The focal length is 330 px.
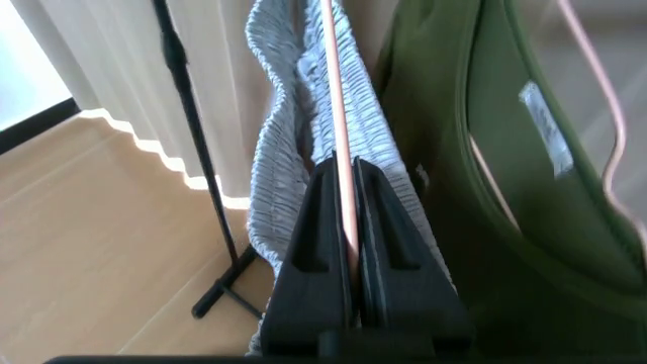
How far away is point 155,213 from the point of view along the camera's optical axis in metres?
1.31

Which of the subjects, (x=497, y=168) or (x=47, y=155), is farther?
(x=47, y=155)

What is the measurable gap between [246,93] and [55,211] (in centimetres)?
109.2

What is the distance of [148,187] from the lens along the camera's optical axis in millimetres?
1385

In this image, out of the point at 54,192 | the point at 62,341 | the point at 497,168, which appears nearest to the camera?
the point at 497,168

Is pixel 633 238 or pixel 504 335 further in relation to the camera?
pixel 504 335

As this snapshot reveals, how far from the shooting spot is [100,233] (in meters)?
1.25

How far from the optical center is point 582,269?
185 millimetres

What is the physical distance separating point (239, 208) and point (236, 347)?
0.53 meters

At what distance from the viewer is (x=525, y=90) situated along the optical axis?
8.44 inches

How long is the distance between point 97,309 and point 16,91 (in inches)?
42.63

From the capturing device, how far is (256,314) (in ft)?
3.53

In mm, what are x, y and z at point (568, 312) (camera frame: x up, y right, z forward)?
(-76, 148, 195)

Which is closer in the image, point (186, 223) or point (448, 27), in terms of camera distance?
point (448, 27)

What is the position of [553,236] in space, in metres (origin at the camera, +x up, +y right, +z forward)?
(-0.031, 0.143, 0.200)

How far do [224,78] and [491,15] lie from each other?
0.65 m

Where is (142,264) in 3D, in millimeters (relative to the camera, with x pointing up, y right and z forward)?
(-285, -650, 1183)

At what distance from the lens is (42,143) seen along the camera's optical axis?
151.3 centimetres

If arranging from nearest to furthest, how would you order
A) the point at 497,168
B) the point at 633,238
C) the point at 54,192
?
1. the point at 633,238
2. the point at 497,168
3. the point at 54,192

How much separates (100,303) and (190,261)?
30.8 cm

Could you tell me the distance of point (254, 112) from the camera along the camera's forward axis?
2.631 ft

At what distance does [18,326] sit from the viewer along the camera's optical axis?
103.9cm

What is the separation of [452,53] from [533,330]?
22.4cm
